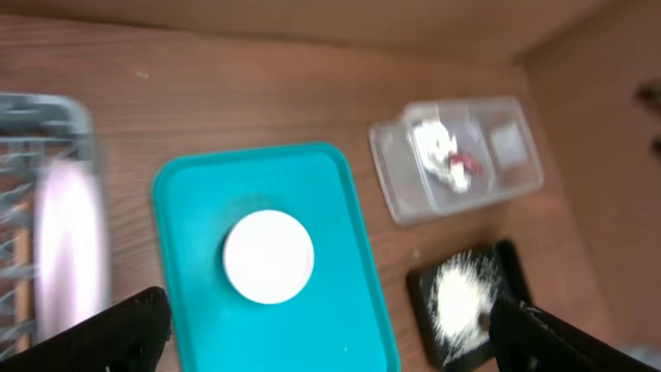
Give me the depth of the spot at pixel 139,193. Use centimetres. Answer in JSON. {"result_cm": 43.8}
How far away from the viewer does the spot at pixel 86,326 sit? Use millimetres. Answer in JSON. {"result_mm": 68}
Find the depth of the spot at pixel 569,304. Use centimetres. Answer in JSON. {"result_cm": 79.0}
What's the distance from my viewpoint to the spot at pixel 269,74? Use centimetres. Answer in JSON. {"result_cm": 56.7}
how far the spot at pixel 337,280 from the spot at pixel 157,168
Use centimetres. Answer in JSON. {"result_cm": 31.0}
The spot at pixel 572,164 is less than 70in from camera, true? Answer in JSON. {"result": true}
